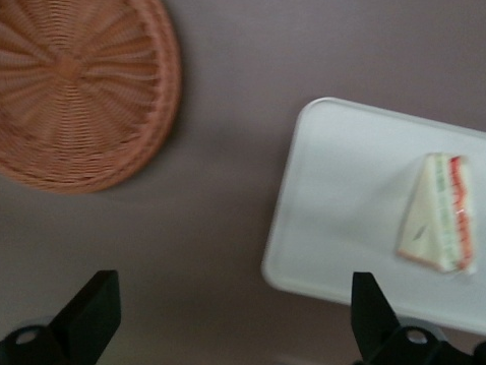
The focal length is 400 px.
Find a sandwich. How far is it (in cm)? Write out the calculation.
Position in the image: (438, 217)
Opposite edges: (435, 269), (440, 152)
Size in pixels = √((440 - 435)² + (269 - 152)²) = 117 px
Actual size ≈ 14.2 cm
Distance = focal length × actual size / size in pixels = 400 × 14.2 / 117 = 48.5 cm
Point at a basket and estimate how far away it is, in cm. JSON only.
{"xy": [52, 53], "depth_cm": 47.7}
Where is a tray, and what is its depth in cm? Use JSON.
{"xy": [346, 206], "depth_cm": 51.3}
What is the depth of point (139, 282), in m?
0.554
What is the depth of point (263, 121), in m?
0.495
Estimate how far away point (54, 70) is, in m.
0.482
